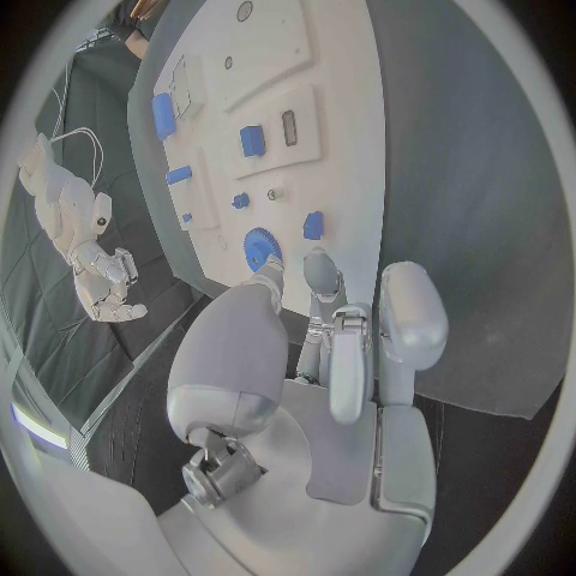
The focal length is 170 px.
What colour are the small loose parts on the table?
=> Blue
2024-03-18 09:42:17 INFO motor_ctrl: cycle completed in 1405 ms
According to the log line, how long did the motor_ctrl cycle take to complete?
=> The cycle took 1405 ms to complete.
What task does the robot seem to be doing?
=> Handling parts for a board assembly
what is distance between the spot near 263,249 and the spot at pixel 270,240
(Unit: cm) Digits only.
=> 1.4
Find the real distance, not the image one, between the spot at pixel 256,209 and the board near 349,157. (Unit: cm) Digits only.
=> 12.5
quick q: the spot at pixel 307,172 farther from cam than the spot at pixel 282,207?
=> No.
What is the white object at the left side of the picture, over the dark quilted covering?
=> It is a white robotic arm with a hand.
